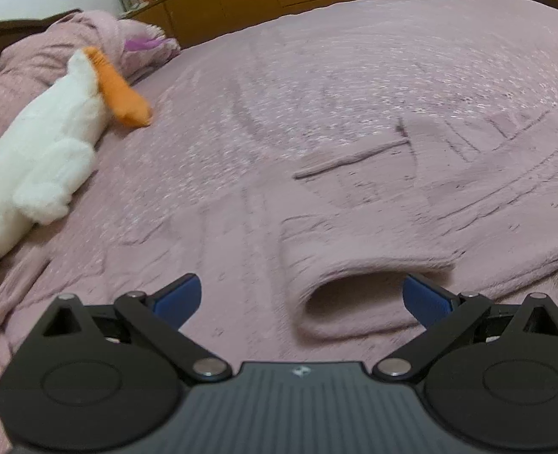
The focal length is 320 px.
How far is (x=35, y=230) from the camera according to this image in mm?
458

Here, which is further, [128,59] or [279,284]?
[128,59]

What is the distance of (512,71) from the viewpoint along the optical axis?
0.355 meters

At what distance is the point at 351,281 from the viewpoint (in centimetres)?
20.2

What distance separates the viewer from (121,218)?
38.0 cm

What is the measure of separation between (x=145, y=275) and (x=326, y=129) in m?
0.268

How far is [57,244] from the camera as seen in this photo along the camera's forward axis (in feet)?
1.312

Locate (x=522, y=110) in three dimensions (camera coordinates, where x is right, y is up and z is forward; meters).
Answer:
(0.296, 0.136, 0.279)

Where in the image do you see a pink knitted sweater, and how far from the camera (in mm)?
[230, 243], 280 mm

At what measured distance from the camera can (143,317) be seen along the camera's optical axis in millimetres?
82

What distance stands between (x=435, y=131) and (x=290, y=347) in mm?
265

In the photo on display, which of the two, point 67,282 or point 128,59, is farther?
point 128,59

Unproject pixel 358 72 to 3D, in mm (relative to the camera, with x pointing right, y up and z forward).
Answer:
(133, 259, 475)

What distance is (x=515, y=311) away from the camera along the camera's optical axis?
3.00 inches

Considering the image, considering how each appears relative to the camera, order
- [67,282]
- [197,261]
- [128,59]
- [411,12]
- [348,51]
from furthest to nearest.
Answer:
[128,59], [411,12], [348,51], [67,282], [197,261]

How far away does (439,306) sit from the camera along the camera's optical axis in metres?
0.100

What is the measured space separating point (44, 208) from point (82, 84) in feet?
1.130

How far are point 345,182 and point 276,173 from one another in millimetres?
78

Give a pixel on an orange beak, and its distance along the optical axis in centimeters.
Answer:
[122, 94], 60.7 centimeters
